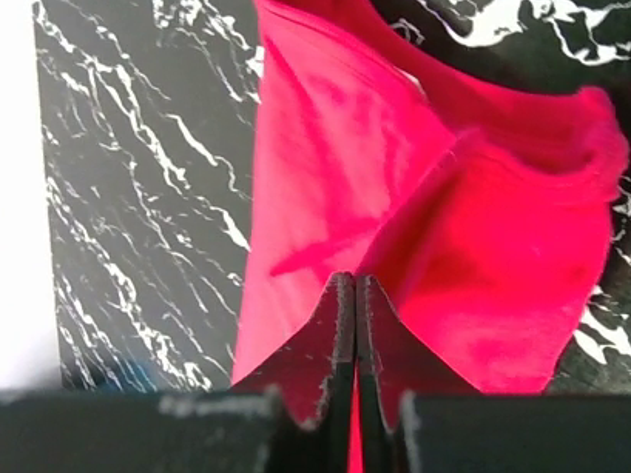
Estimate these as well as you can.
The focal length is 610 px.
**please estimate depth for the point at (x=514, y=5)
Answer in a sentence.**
From the viewpoint of this photo, the point at (x=514, y=5) is 204 mm away.

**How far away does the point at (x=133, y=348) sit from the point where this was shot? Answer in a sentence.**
The point at (x=133, y=348) is at a depth of 645 mm.

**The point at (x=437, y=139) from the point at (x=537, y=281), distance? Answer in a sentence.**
Measured point to point, the point at (x=437, y=139) and the point at (x=537, y=281) are 60 mm apart.

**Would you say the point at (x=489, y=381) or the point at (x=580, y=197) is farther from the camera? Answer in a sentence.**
In terms of distance to the camera, between the point at (x=489, y=381) and the point at (x=580, y=197) the larger belongs to the point at (x=489, y=381).

